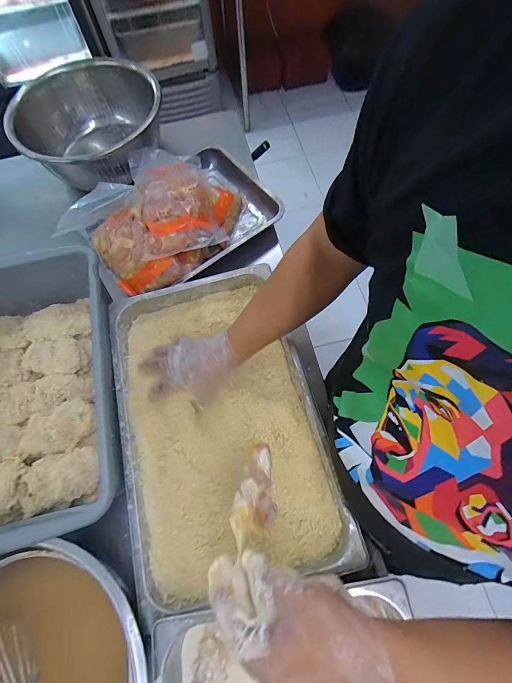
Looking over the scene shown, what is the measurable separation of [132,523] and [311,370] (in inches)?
15.15

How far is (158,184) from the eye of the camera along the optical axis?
2.273ft

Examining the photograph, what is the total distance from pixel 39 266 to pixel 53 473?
0.36 metres

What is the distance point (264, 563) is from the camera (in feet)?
1.04

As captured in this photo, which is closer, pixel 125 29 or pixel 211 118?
pixel 125 29

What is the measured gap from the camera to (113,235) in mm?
676

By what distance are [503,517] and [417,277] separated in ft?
0.52

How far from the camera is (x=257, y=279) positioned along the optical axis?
660 mm

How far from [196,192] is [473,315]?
0.64 meters

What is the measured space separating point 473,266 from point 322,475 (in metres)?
0.42

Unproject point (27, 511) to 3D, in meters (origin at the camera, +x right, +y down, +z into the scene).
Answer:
(-0.353, 0.263, 0.506)

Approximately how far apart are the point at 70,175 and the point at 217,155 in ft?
1.11

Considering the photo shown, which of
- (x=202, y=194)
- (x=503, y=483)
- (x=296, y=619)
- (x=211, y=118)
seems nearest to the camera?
(x=503, y=483)

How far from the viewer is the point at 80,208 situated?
653 mm

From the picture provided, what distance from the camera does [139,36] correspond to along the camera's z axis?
72.32 inches

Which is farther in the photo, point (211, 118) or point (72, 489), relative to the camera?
point (211, 118)

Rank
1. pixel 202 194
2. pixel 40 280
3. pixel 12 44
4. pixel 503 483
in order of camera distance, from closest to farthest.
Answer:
pixel 503 483
pixel 40 280
pixel 202 194
pixel 12 44

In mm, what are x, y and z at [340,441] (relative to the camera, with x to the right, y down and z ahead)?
(93, 110, 359)

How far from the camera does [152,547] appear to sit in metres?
0.49

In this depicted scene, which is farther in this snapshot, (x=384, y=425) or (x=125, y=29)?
(x=125, y=29)

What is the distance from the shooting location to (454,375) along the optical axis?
0.21 meters

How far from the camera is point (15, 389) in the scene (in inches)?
23.16

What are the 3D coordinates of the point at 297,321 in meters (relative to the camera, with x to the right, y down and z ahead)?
(0.062, -0.030, 0.495)
